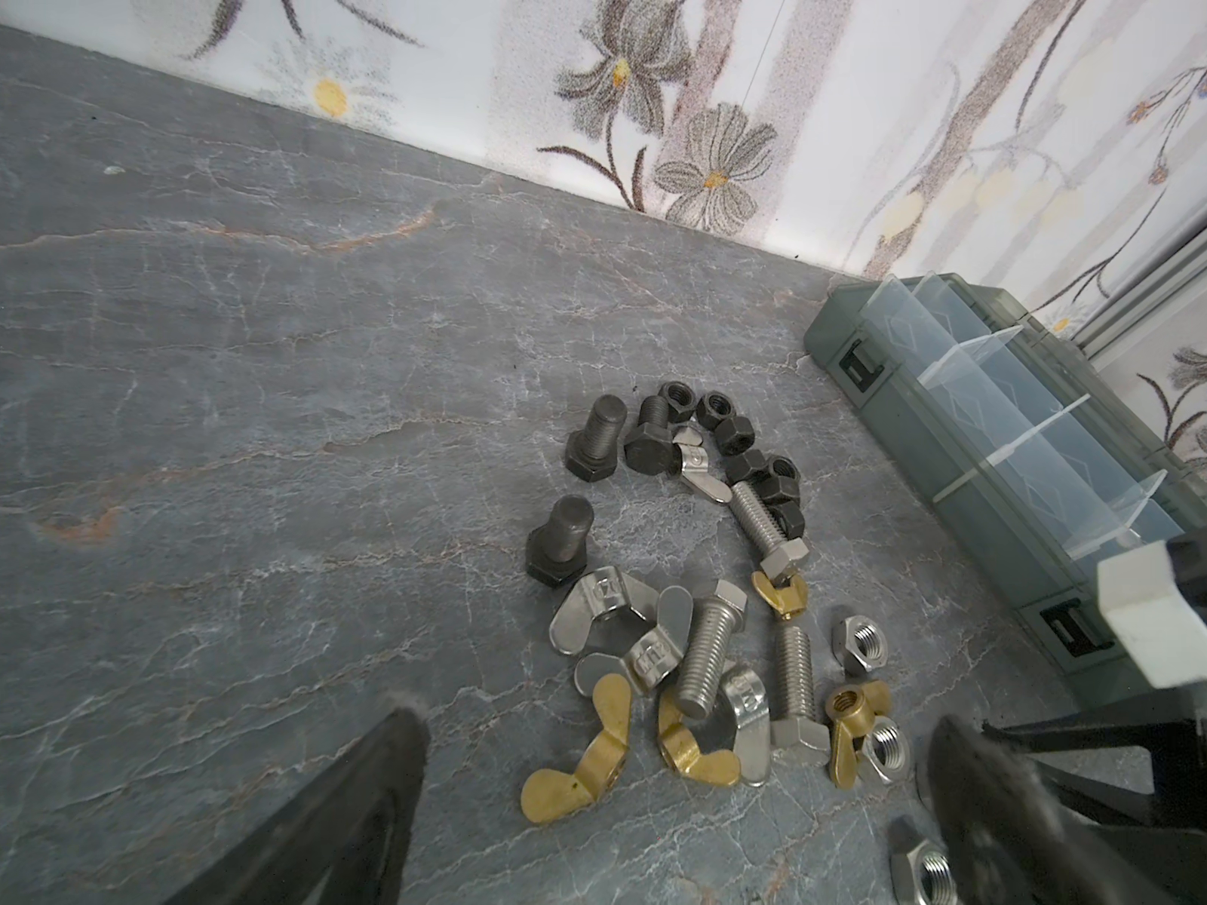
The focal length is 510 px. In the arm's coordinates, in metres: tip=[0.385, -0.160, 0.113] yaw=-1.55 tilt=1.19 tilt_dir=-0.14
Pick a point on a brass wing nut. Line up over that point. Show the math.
Brass wing nut: pixel (555, 793)
Spot straight below the gripper: (556, 807)
Offset right in the picture ≈ -0.001 m
Offset up in the picture ≈ 0.004 m
Picture right, in the arm's axes = (cos(yaw), sin(yaw)) = (cos(-1.55), sin(-1.55)) = (0.021, -1.000)
Picture up, in the arm's axes = (-sin(yaw), cos(yaw)) = (1.000, 0.021)
Move = offset right · picture right + offset up · picture up = -0.001 · (0.021, -1.000) + 0.004 · (1.000, 0.021) = (0.004, 0.001) m
Goal = tip + move = (0.385, -0.160) + (0.004, 0.001) = (0.389, -0.159) m
Distance to move = √(0.004² + 0.001²) = 0.004 m
Already lined up (within 0.02 m)? 0.004 < 0.02, so yes
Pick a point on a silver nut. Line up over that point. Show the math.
Silver nut: pixel (882, 765)
Spot straight below the gripper: (556, 807)
Offset right in the picture ≈ 0.143 m
Offset up in the picture ≈ 0.020 m
Picture right, in the arm's axes = (cos(yaw), sin(yaw)) = (cos(-1.55), sin(-1.55)) = (0.021, -1.000)
Picture up, in the arm's axes = (-sin(yaw), cos(yaw)) = (1.000, 0.021)
Move = offset right · picture right + offset up · picture up = 0.143 · (0.021, -1.000) + 0.020 · (1.000, 0.021) = (0.023, -0.143) m
Goal = tip + move = (0.385, -0.160) + (0.023, -0.143) = (0.408, -0.303) m
Distance to move = √(0.023² + (-0.143)²) = 0.145 m
Already lined up (within 0.02 m)? 0.145 ≥ 0.02, so no
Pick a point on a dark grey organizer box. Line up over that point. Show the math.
Dark grey organizer box: pixel (1043, 582)
Spot straight below the gripper: (556, 807)
Offset right in the picture ≈ 0.263 m
Offset up in the picture ≈ 0.109 m
Picture right, in the arm's axes = (cos(yaw), sin(yaw)) = (cos(-1.55), sin(-1.55)) = (0.021, -1.000)
Picture up, in the arm's axes = (-sin(yaw), cos(yaw)) = (1.000, 0.021)
Move = offset right · picture right + offset up · picture up = 0.263 · (0.021, -1.000) + 0.109 · (1.000, 0.021) = (0.115, -0.261) m
Goal = tip + move = (0.385, -0.160) + (0.115, -0.261) = (0.500, -0.421) m
Distance to move = √(0.115² + (-0.261)²) = 0.285 m
Already lined up (within 0.02 m)? 0.285 ≥ 0.02, so no
